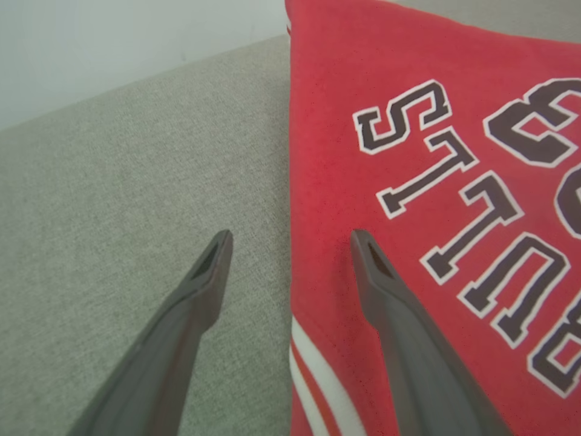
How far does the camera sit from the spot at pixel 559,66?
About 17.8 centimetres.
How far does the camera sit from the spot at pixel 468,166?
About 14.8 centimetres.
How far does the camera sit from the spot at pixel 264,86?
About 22.7 centimetres.
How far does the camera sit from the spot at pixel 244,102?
About 21.4 centimetres.
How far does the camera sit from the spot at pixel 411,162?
About 14.7 centimetres.
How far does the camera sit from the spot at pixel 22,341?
About 11.8 centimetres.
